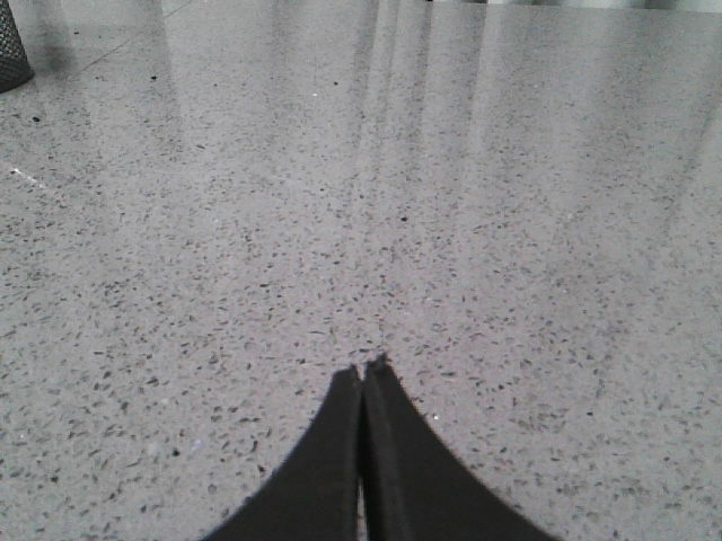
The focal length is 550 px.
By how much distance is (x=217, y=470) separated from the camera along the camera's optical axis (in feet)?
0.487

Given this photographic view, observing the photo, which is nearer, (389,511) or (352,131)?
(389,511)

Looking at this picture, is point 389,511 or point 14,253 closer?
point 389,511

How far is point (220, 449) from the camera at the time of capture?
0.504 ft

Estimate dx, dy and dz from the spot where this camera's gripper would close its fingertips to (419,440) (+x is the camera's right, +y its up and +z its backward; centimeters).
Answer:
(0.7, 0.5, 3.4)

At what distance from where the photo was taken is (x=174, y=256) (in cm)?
22.3

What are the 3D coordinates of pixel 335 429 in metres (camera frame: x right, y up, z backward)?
(-0.005, -0.027, -0.087)

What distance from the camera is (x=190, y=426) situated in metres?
0.159

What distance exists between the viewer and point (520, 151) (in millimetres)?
303

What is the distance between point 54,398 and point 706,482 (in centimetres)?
18.5

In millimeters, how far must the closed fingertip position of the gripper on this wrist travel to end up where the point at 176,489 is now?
63

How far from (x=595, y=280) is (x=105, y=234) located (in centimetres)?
20.0

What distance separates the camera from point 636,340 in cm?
18.9

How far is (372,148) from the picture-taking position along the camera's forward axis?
0.997 ft

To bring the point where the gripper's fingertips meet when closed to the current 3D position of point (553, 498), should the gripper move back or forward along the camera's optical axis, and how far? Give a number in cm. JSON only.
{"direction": "forward", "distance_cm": 2.6}

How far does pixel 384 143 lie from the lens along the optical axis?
30.9cm

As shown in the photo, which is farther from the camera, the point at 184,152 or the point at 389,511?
the point at 184,152

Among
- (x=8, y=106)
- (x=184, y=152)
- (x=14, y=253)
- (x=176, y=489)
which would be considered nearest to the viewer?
(x=176, y=489)

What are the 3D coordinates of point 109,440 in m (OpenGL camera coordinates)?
(-0.071, -0.051, -0.155)

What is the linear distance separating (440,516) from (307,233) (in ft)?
0.594

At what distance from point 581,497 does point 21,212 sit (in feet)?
0.804

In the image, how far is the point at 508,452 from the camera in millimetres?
154

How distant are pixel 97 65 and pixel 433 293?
333 mm

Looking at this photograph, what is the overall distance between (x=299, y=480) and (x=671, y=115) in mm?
358

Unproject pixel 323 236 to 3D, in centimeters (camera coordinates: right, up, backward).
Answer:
(-1.8, 1.0, -23.6)

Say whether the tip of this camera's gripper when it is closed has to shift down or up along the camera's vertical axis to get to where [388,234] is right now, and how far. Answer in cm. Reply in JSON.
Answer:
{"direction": "up", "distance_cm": 4.2}

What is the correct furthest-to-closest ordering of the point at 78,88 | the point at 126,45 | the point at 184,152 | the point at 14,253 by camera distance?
1. the point at 126,45
2. the point at 78,88
3. the point at 184,152
4. the point at 14,253
